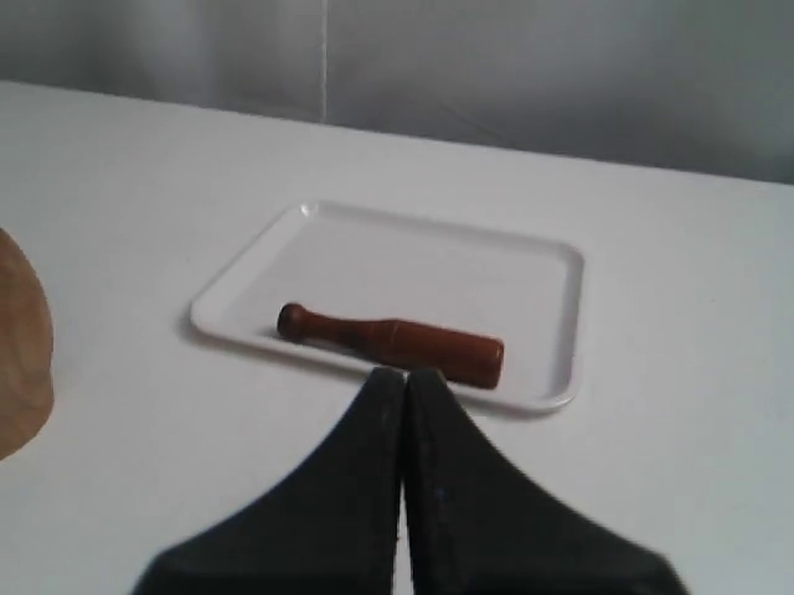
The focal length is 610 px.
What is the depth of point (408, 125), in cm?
81.7
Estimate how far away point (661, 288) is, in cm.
47.9
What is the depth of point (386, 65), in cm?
79.2
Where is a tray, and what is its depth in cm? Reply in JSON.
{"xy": [345, 260], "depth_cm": 49.4}
